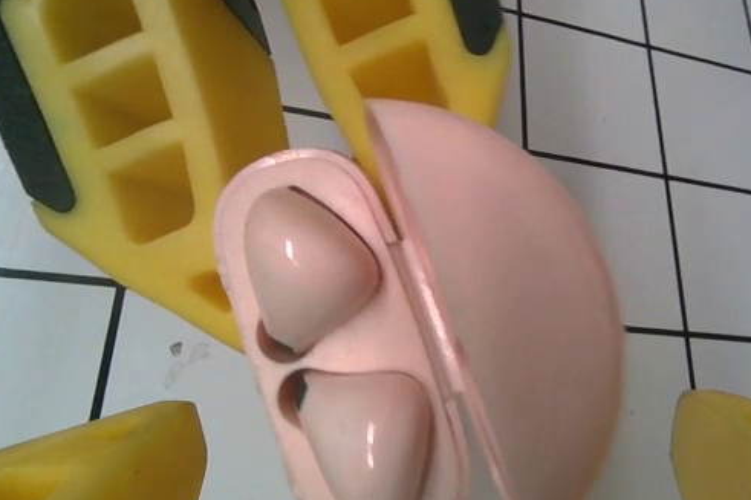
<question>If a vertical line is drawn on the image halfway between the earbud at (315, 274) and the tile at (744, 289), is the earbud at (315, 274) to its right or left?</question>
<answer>Left.</answer>
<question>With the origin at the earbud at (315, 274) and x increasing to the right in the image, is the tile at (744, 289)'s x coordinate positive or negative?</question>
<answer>Positive.</answer>
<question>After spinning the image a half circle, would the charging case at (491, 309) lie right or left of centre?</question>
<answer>Left.</answer>
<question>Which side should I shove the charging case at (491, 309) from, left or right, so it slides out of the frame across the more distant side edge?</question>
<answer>Right.</answer>
